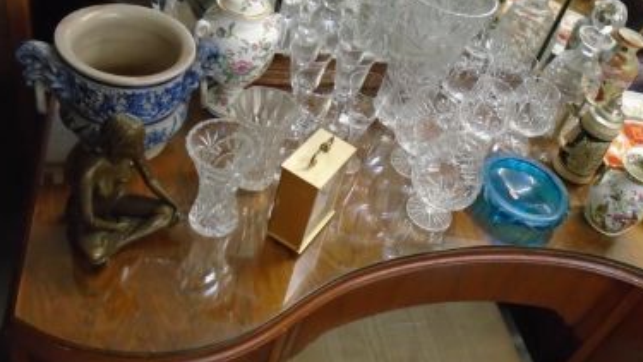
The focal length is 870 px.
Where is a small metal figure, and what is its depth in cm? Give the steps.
Position in the image: (110, 194)
Edges: (105, 263), (119, 115)
Span in pixels = √((119 - 105)² + (263 - 115)²) = 149 px
Actual span ≈ 16.6 cm
Depth = focal length × actual span / span in pixels = 870 × 16.6 / 149 = 96.9 cm
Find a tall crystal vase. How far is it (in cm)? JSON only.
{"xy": [429, 28], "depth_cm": 122.6}
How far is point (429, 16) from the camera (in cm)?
121.5
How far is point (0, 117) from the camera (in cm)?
189.3
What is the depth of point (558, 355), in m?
1.473
